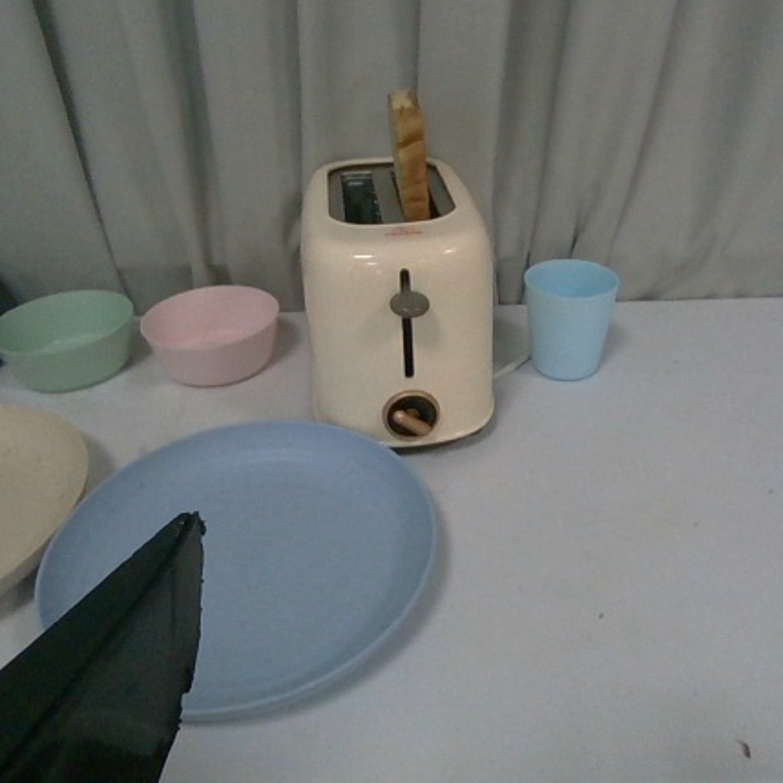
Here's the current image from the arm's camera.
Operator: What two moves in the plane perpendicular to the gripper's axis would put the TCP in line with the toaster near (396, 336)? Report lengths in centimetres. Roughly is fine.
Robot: Move the gripper 2 cm to the left and 16 cm down.
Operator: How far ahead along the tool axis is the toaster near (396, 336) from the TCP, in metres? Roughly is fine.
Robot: Approx. 0.34 m.
